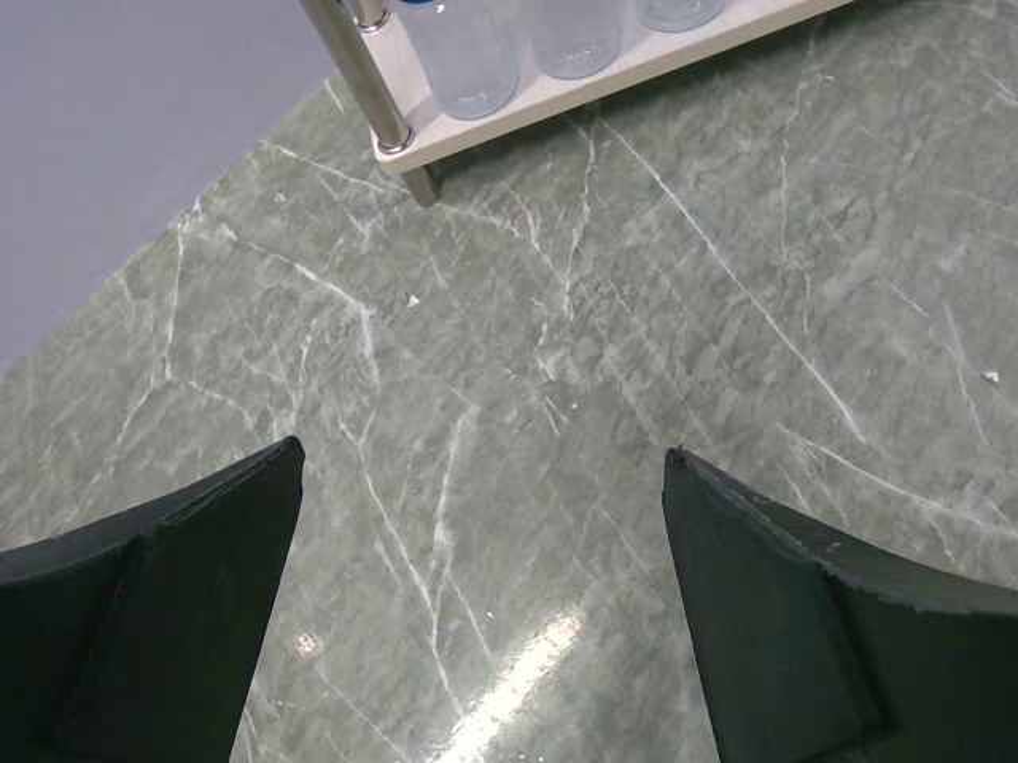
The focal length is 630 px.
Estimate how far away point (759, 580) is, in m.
0.093
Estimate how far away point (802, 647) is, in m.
0.080
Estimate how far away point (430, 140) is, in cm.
46.5
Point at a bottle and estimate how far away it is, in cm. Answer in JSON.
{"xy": [471, 70], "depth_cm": 43.5}
